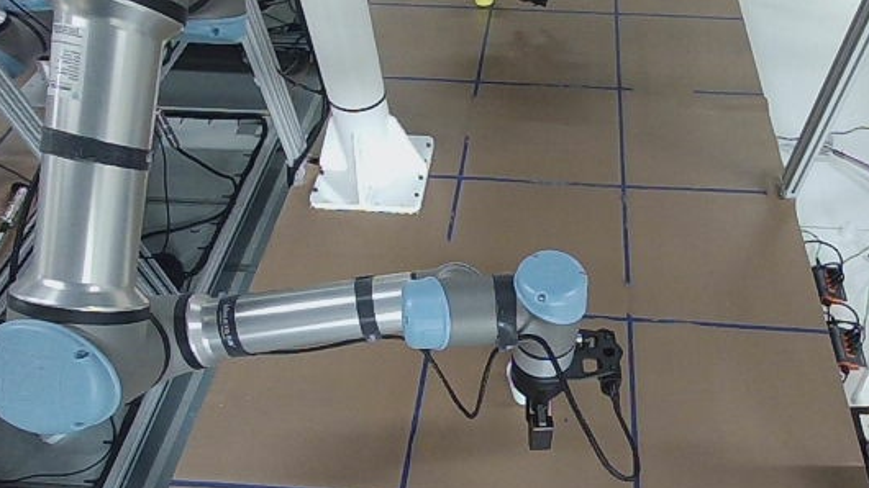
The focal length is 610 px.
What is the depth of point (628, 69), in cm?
176.8
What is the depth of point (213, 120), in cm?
282.6
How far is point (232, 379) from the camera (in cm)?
115.4
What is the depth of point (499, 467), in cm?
105.5
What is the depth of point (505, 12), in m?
1.947
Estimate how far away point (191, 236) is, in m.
2.354
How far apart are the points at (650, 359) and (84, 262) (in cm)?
91.8
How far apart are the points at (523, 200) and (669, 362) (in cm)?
53.4
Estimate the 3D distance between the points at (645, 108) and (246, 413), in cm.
125.1
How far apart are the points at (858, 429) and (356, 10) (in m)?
1.202
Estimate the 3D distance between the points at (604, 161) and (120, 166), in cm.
116.4
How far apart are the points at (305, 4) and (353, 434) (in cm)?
78.9
